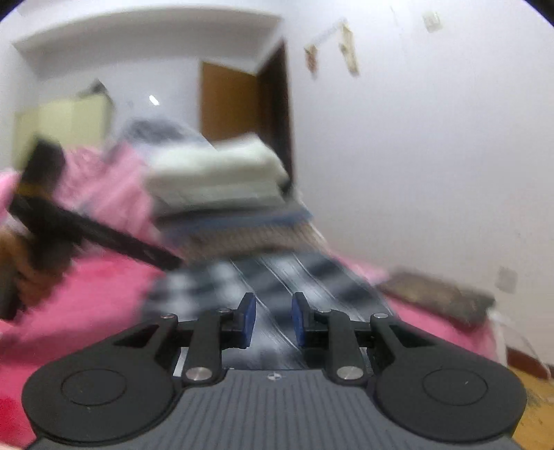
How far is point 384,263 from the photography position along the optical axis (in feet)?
4.03

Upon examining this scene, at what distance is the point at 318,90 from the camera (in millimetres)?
1580

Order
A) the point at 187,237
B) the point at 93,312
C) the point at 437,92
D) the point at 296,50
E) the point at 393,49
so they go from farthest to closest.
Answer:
the point at 296,50 → the point at 393,49 → the point at 437,92 → the point at 187,237 → the point at 93,312

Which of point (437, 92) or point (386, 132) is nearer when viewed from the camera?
point (437, 92)

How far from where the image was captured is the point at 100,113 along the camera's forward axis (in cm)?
175.8

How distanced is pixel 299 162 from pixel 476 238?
1.45m

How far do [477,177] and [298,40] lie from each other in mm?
1784

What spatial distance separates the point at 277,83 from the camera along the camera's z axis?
211.3cm

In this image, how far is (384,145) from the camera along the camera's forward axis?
1.14m

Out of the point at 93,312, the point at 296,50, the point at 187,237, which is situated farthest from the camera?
the point at 296,50

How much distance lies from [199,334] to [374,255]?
1345 millimetres

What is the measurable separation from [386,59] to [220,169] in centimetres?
117.4

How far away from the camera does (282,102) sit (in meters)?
2.09

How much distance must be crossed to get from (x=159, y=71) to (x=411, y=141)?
8.542 feet

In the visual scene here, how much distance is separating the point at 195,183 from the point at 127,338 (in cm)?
30.4

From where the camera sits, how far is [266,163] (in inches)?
14.41

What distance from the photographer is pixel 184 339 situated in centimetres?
8.3

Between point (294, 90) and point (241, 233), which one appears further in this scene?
point (294, 90)

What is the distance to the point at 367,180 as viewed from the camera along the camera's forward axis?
1292 mm

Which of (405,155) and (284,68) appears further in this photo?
(284,68)

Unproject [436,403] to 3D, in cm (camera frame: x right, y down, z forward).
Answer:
(3.6, 3.7, 4.0)

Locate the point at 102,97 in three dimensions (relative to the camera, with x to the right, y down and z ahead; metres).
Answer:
(-1.564, -1.265, 1.714)

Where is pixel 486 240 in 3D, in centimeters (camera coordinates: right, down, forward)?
(76.5, 1.4, 70.2)
